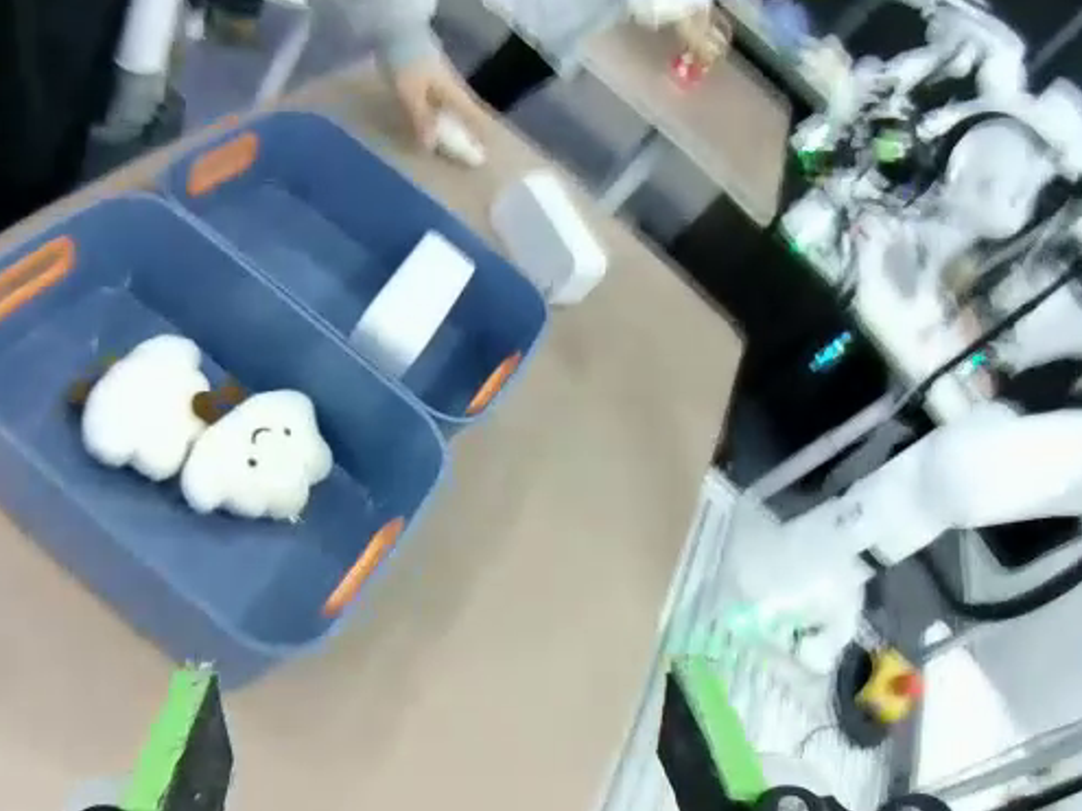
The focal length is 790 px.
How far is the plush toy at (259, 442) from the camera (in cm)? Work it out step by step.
Real size ≈ 7.6 cm
Edge pixels: (252, 517), (264, 393)
Size in the image = sqrt((264 - 252)^2 + (517 - 393)^2) = 125 px
Distance = focal length * real size / size in the image = 790 * 7.6 / 125 = 48.0 cm
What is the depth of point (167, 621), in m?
0.384
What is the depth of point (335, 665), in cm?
47.7
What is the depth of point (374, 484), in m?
0.541
